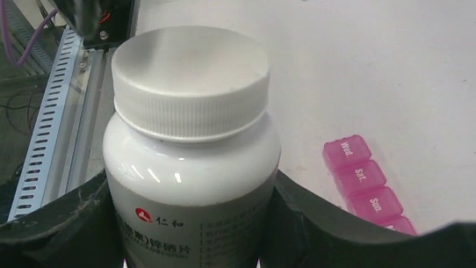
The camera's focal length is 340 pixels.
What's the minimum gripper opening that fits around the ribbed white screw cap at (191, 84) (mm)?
35 millimeters
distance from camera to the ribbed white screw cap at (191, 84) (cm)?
7.2 centimeters
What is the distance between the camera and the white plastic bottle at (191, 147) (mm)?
77 millimeters
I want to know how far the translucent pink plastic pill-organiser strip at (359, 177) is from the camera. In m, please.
0.318 meters
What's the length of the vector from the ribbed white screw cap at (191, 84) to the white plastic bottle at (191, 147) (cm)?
1.4 centimeters
